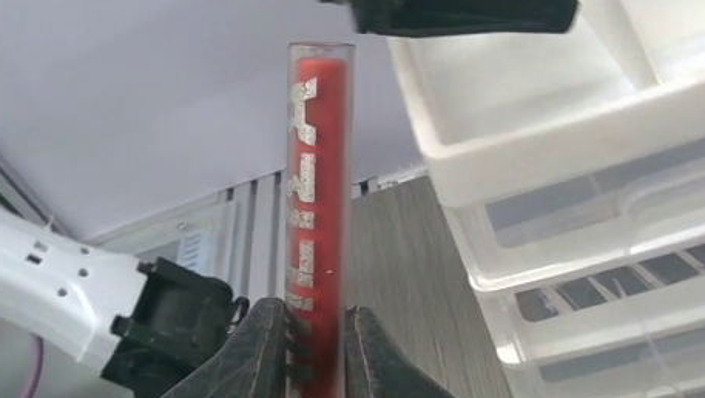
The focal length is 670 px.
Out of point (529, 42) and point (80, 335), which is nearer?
point (529, 42)

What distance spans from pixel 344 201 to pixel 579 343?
0.28 meters

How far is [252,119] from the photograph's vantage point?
71.0 cm

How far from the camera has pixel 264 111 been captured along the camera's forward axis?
0.70 metres

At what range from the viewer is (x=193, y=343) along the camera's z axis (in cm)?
41.0

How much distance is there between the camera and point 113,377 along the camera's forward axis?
1.330ft

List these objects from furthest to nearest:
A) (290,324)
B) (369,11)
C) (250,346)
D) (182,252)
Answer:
(182,252) > (369,11) > (290,324) > (250,346)

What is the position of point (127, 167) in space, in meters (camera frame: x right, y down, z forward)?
(-0.252, -0.035, 0.740)

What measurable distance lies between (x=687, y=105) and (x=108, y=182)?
63.2 centimetres

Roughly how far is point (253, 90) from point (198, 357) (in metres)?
0.35

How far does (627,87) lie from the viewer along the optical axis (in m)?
0.31

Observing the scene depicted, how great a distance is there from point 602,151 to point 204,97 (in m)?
0.49

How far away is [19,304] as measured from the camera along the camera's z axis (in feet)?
1.27

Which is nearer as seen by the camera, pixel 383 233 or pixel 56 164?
pixel 383 233

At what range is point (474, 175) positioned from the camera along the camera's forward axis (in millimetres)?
292

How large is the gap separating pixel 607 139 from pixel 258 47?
1.455 feet

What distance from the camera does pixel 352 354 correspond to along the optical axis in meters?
0.11

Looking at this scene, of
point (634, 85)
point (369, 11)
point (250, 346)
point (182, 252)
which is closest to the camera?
point (250, 346)

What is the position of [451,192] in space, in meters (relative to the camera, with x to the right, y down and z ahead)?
(0.043, -0.003, 0.298)

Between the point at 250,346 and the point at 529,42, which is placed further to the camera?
the point at 529,42

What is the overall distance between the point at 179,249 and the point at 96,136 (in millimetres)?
150

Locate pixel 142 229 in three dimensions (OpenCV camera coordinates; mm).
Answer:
(-246, 36, 770)

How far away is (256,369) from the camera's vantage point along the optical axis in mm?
100
